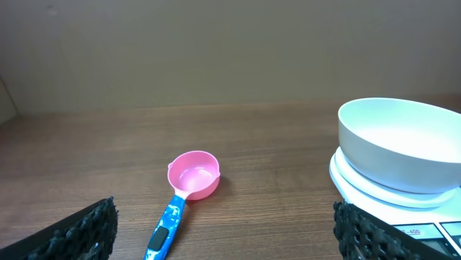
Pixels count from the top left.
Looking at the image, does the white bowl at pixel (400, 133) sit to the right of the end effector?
Yes.

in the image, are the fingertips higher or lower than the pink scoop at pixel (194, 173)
Lower.

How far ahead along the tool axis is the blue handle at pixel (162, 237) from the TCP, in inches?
4.4 in.

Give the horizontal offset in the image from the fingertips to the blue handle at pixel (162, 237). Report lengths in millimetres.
76 mm to the left.

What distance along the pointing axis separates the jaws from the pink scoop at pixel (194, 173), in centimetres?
22.2 cm.

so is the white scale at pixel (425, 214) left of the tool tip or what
No.

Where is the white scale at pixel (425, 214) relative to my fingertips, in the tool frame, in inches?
8.9 in to the right, then 5.3 in down, then 5.1 in forward.

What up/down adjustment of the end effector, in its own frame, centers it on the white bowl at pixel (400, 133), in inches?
3.6 in down.

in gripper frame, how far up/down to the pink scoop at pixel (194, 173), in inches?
5.7 in down.

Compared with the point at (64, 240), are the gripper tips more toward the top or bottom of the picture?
Top.

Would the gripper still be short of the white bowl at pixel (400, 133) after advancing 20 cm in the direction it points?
Yes.

